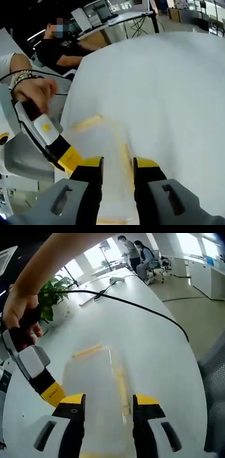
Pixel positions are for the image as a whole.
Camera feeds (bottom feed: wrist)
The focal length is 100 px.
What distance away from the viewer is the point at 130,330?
0.904ft

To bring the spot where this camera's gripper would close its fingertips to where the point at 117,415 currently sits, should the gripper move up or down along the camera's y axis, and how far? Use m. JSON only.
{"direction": "down", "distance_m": 0.075}

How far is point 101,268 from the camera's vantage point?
8.501 feet

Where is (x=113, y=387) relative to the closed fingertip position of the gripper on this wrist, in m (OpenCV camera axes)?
(0.008, 0.032, 0.069)

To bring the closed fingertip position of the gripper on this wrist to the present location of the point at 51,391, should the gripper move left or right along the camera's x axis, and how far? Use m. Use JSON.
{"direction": "left", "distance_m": 0.064}

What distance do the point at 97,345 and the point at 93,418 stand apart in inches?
7.76

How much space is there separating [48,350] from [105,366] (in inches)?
13.58

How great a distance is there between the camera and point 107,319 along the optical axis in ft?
1.165

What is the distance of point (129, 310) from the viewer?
0.341m

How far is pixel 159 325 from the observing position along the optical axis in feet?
0.812

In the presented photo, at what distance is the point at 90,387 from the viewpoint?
210mm

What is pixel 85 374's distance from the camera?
0.239 meters

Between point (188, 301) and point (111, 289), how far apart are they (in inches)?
66.63

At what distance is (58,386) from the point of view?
94 millimetres

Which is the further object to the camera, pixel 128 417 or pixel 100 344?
pixel 100 344

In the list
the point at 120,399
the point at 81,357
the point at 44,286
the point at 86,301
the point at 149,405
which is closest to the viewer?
the point at 149,405

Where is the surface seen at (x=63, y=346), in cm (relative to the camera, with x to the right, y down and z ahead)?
(-19.6, 0.6, 36.4)

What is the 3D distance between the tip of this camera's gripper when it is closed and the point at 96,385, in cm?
9.8

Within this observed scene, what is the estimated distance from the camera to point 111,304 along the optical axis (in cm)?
43.3

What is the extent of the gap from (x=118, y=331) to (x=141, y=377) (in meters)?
0.156

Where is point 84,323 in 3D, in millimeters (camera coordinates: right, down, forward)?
(-123, -98, 414)

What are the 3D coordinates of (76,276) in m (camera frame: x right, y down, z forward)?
(-1.307, -2.546, 2.808)

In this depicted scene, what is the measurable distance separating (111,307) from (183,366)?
353mm

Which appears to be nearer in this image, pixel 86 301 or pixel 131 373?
pixel 131 373

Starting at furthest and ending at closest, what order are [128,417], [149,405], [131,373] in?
[131,373] > [128,417] > [149,405]

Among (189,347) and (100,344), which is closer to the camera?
(189,347)

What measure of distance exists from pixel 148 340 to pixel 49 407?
340mm
